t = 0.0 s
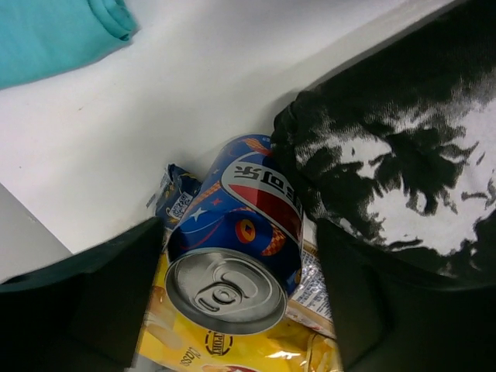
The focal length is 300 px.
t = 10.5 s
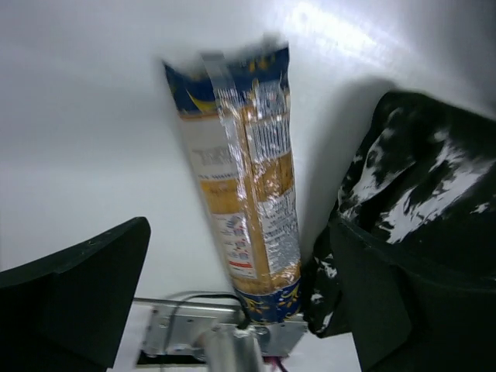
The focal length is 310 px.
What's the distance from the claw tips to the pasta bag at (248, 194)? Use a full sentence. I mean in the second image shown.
Measured at the fingertips, my distance to the pasta bag at (248, 194) is 9.2 centimeters.
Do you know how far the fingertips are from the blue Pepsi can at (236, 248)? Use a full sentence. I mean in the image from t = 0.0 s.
The straight-line distance between the gripper tips and the blue Pepsi can at (236, 248) is 3.2 centimeters.
